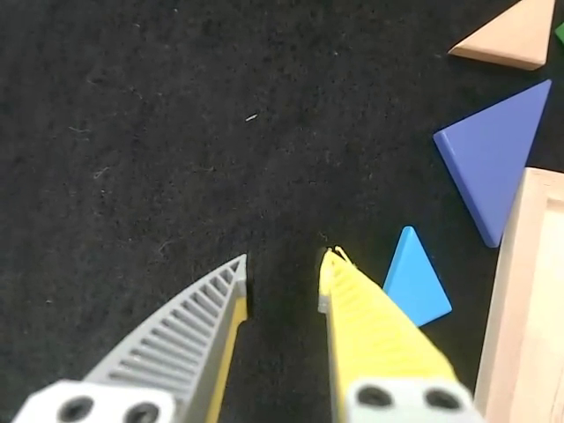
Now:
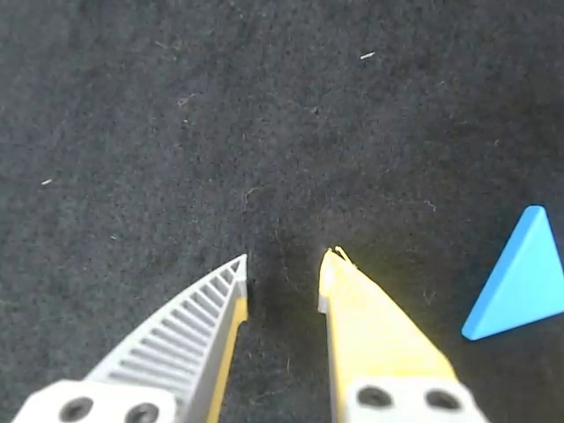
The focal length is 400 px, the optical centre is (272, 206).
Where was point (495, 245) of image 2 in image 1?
[383, 264]
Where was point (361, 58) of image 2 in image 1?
[246, 119]
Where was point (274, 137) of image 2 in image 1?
[179, 194]
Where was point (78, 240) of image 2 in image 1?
[15, 307]
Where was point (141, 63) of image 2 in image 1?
[56, 145]
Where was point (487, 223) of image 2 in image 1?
[373, 245]
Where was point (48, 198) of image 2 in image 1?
out of view
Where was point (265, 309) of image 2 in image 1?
hidden
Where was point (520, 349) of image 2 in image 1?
hidden
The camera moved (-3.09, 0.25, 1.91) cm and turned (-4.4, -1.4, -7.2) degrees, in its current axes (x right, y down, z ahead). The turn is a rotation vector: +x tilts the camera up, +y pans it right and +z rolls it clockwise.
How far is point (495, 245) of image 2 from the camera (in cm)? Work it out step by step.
In image 1: (383, 264)
Lens distortion: small
Corrected for the turn = (383, 264) rotated by (4.4, 1.4, 7.2) degrees = (386, 247)
Disparity in x = 386 − 495 = -109 px
Pixels from centre = 386 − 272 = 114 px
Depth = (focal length × move right − pixels from centre × move ahead) ÷ disparity = (400 × (-3.09) − 114 × 1.91) ÷ (-109) = (-1236 − 217.74) ÷ (-109) = -1453.74 ÷ (-109) = 13.3 cm
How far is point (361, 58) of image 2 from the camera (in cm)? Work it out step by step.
In image 1: (246, 119)
Lens distortion: small
Corrected for the turn = (246, 119) rotated by (4.4, 1.4, 7.2) degrees = (269, 84)
Disparity in x = 269 − 361 = -92 px
Pixels from centre = 269 − 272 = -3 px
Depth = (focal length × move right − pixels from centre × move ahead) ÷ disparity = (400 × (-3.09) − (-3) × 1.91) ÷ (-92) = (-1236 − (-5.73)) ÷ (-92) = -1230.27 ÷ (-92) = 13.4 cm
